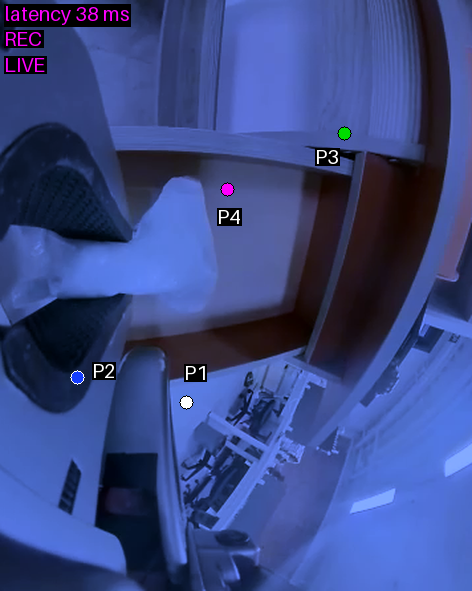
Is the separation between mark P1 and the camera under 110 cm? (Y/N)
N
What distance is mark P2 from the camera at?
Approximately 5.1 cm
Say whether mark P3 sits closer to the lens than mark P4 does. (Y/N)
Y
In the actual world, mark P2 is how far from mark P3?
Approximately 19.1 cm
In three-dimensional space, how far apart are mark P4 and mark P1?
Approximately 179.3 cm
